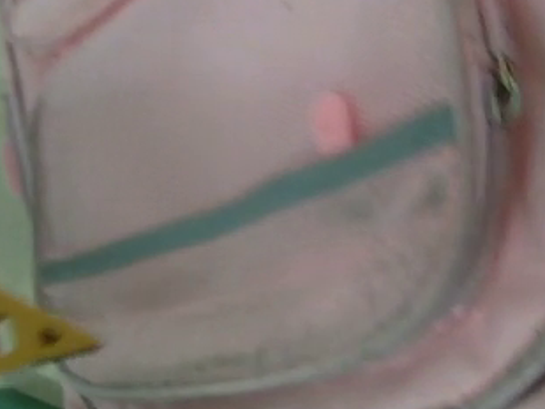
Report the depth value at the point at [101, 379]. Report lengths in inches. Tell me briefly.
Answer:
From the viewpoint of this photo, the point at [101, 379] is 10.3 in away.
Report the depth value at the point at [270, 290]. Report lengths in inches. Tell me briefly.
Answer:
From the viewpoint of this photo, the point at [270, 290] is 8.2 in away.
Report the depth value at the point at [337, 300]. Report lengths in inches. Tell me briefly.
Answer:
From the viewpoint of this photo, the point at [337, 300] is 7.5 in away.
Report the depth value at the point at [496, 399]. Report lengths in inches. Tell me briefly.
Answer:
From the viewpoint of this photo, the point at [496, 399] is 6.5 in away.
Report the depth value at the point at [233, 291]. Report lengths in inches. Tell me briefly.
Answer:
From the viewpoint of this photo, the point at [233, 291] is 8.7 in away.
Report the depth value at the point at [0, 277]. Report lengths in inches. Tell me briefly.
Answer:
From the viewpoint of this photo, the point at [0, 277] is 18.9 in away.
